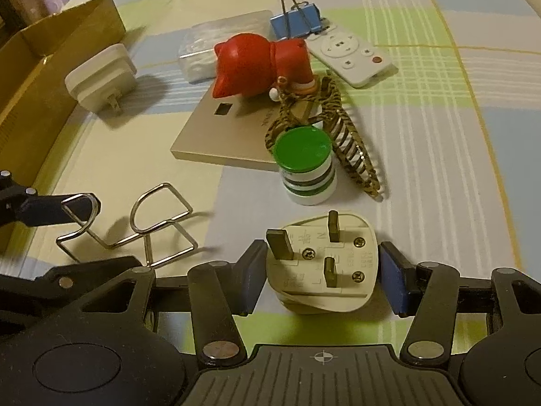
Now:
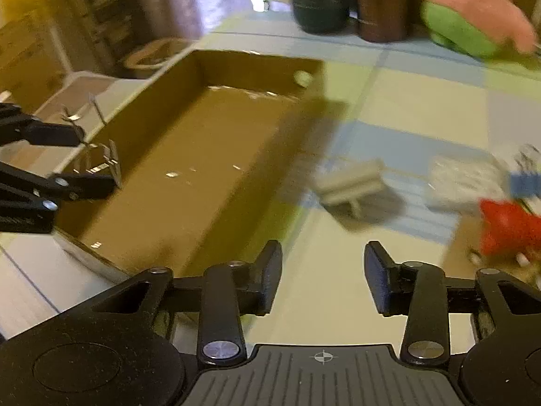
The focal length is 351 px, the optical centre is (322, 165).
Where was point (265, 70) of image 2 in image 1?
[73, 24]
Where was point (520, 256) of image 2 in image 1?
[272, 90]
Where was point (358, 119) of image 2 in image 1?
[149, 34]
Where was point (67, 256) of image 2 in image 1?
out of view
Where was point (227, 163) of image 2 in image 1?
hidden
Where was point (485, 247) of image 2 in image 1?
[219, 89]
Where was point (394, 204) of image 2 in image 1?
[160, 91]
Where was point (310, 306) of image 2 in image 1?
hidden
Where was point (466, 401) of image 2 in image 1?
on the gripper
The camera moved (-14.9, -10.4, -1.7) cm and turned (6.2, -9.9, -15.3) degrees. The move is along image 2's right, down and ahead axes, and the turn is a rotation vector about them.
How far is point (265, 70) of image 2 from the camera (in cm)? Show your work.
Match in image 1: (73, 24)
Lens distortion: too large to triangulate
Depth ≈ 47.2 cm
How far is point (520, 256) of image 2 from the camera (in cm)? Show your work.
Match in image 1: (272, 90)
Lens distortion: too large to triangulate
Depth ≈ 25.2 cm
